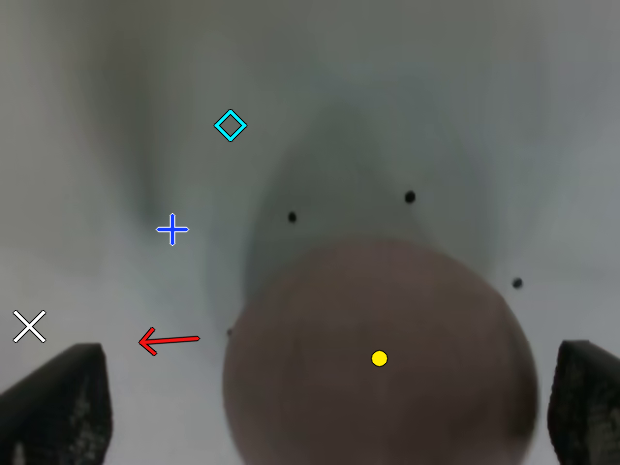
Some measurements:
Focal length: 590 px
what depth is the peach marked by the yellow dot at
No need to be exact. 11 centimeters
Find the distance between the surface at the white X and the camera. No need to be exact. 15 centimeters
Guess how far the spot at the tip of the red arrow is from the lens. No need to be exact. 15 centimeters
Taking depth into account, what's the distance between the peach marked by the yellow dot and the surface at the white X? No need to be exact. 10 centimeters
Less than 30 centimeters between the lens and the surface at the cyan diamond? yes
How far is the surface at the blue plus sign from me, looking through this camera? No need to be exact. 15 centimeters
